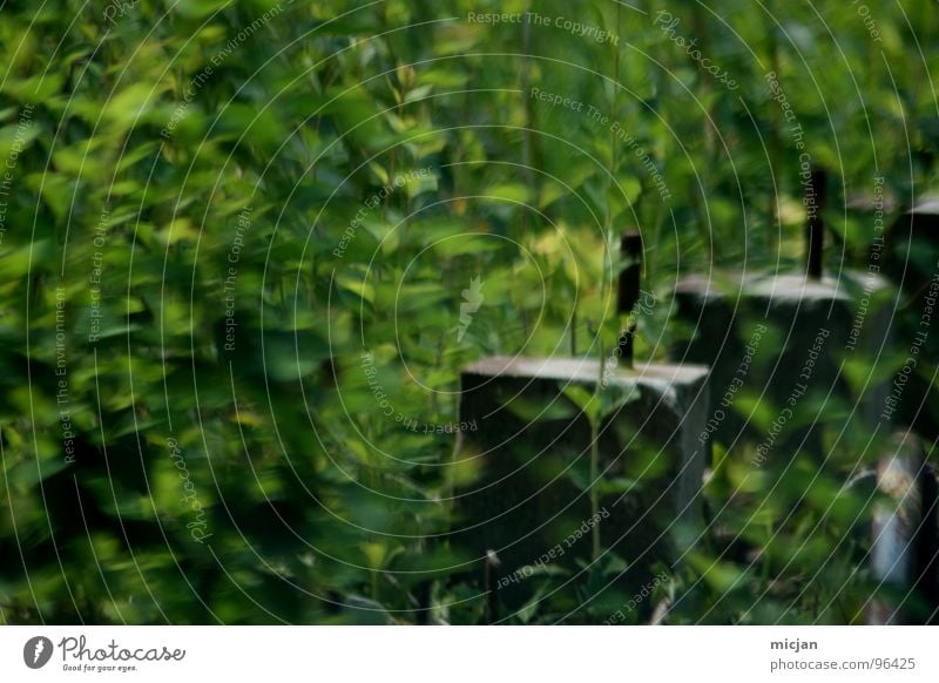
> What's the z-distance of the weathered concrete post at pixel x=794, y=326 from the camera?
About 2.16 meters.
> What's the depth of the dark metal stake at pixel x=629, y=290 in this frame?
About 2.10 meters.
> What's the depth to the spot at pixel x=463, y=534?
About 2.15 meters.
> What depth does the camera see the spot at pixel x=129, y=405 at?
About 1.93 meters.
